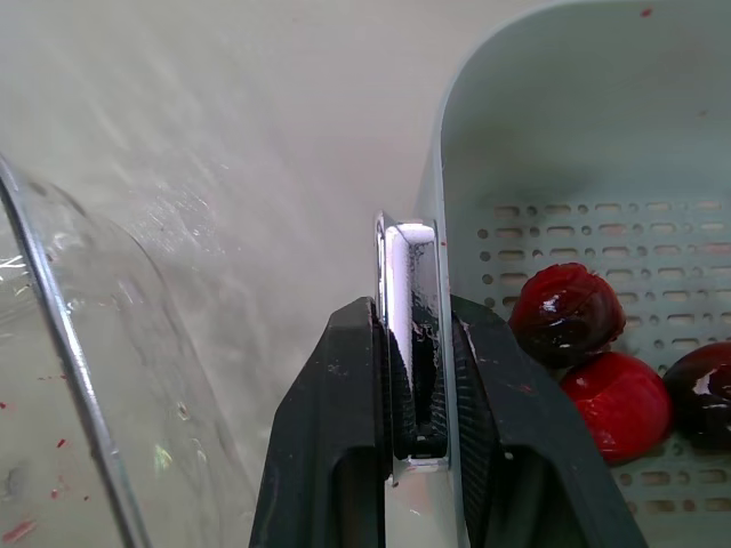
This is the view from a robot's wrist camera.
Which is the more distant of the point at [597, 291] and the point at [322, 240]? Answer in a sentence.
From the camera's viewpoint, the farther of the point at [597, 291] and the point at [322, 240] is the point at [322, 240].
Checking: how far is the point at [602, 341] from my camera right now in inches? Answer in a sentence.
The depth at the point at [602, 341] is 4.5 in.
How far does the point at [276, 21] sit from the point at [602, 341] in inches? Answer in a sentence.
As the crow flies, the point at [602, 341] to the point at [276, 21] is 6.0 in.
So how far away from us is the point at [276, 21] in this picture in inches? Answer in a sentence.
Relative to the camera, the point at [276, 21] sits at a depth of 6.5 in.
Need depth of the point at [498, 260] from the camera. Measure in inches. Answer in a sentence.
The point at [498, 260] lies at roughly 5.4 in from the camera.
From where the camera stands, is the point at [157, 47] or the point at [625, 388] closer? Answer in a sentence.
Of the two, the point at [157, 47] and the point at [625, 388], the one nearest the camera is the point at [625, 388].
How far is the point at [597, 291] to the point at [157, 47] in inches? Answer in a sentence.
A string stretched from the point at [597, 291] to the point at [157, 47] would measure 6.6 in.
